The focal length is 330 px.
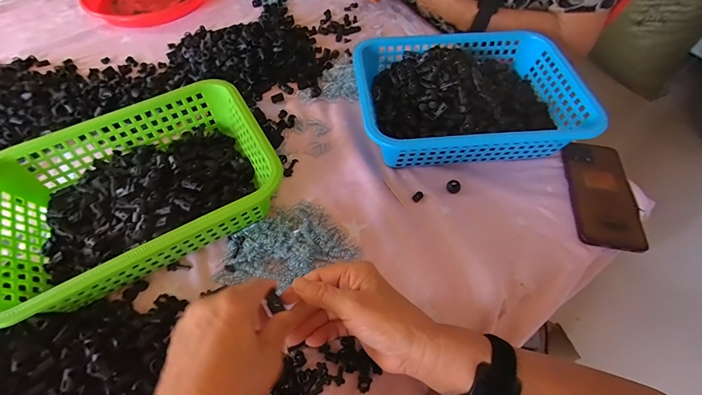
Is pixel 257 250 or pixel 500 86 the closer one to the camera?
pixel 257 250

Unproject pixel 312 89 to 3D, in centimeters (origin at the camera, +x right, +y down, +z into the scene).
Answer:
(-6.3, -17.7, 53.9)

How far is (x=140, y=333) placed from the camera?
1.063 ft

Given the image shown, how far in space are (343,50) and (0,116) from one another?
527mm

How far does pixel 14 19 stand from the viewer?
2.174 ft

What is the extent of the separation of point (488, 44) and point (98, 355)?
2.039 feet

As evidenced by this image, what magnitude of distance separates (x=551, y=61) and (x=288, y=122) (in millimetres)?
404

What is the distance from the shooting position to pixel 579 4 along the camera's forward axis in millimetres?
523

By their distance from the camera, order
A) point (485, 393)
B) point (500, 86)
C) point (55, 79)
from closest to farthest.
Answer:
point (485, 393) → point (500, 86) → point (55, 79)

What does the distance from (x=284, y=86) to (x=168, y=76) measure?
0.194m

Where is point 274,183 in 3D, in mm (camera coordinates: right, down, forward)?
(-83, -16, 357)

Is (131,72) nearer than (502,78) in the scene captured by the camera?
No

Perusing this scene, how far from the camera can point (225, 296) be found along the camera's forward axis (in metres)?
0.233

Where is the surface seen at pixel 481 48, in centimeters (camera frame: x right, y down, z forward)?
(20.5, -23.4, 51.6)

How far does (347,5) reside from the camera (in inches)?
27.76

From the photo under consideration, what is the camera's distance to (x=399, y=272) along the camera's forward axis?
382 millimetres

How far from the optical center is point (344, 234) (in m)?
0.401

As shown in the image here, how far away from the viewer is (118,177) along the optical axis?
0.389 m

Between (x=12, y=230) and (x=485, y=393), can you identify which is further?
(x=12, y=230)

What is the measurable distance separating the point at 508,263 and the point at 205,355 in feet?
1.071

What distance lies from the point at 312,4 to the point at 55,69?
1.608ft

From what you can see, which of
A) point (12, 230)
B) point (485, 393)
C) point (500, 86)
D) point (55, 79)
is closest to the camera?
point (485, 393)

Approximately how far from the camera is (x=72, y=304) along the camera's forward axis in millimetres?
329
